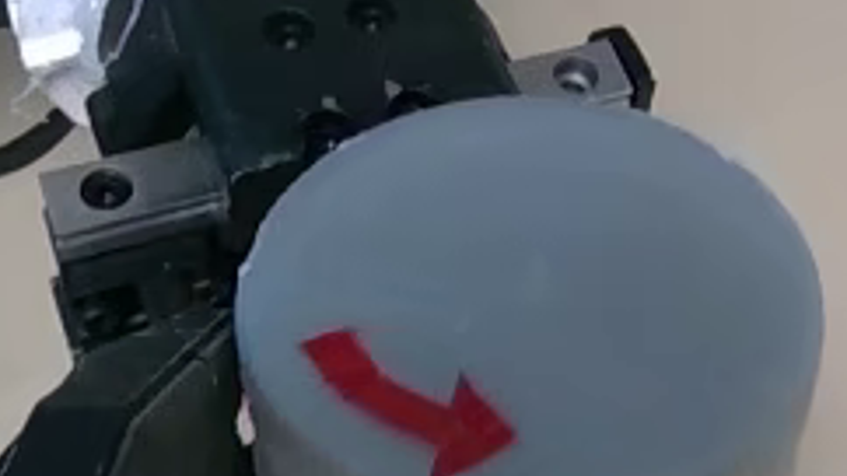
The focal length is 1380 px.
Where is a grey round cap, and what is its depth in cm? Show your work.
Location: (533, 320)
Edge pixels: (238, 297), (812, 383)
Size in pixels = √((812 - 238)² + (383 - 297)²) = 580 px
Actual size ≈ 4.8 cm
Depth = focal length × actual size / size in pixels = 1380 × 4.8 / 580 = 11.4 cm
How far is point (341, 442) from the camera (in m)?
0.106
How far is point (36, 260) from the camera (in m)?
0.383
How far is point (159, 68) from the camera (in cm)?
17.2
